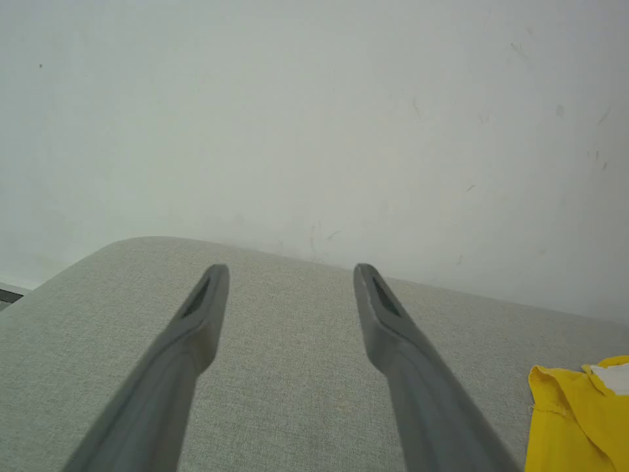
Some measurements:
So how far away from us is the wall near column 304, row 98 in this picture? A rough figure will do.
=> 0.49 metres
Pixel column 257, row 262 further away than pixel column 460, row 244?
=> No
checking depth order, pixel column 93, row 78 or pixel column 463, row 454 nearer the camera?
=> Pixel column 463, row 454
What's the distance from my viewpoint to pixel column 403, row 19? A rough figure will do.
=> 0.43 metres
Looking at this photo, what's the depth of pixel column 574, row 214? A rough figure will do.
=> 0.51 metres
